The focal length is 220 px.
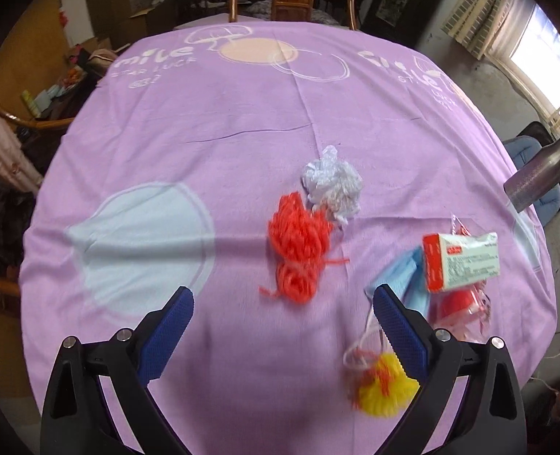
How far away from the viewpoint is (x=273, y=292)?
167mm

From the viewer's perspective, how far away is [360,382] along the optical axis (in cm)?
14.1

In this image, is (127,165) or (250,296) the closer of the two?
(250,296)

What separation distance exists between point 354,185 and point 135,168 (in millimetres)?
216

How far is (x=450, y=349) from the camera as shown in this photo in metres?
0.05

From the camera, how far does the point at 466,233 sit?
0.560 feet

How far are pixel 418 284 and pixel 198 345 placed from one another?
0.18 meters

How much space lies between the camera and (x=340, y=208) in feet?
0.52

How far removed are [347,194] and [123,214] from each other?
0.20 metres

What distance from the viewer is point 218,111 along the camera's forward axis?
0.795 feet

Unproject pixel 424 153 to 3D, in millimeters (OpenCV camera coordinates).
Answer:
(199, -103, 251)

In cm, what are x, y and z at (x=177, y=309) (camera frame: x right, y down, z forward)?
(-4.8, 3.8, 9.2)

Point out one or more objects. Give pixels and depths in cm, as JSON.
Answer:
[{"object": "crumpled white wrapper", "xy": [332, 182], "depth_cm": 16.0}, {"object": "yellow pom-pom", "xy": [386, 388], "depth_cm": 11.5}, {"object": "blue face mask", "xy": [406, 280], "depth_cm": 15.0}, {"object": "purple cloth", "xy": [247, 111], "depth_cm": 24.5}]

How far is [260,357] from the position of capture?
146 mm

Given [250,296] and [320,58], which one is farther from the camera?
[320,58]

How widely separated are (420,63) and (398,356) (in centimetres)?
73.0

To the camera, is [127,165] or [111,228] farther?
[127,165]

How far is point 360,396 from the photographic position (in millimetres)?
130
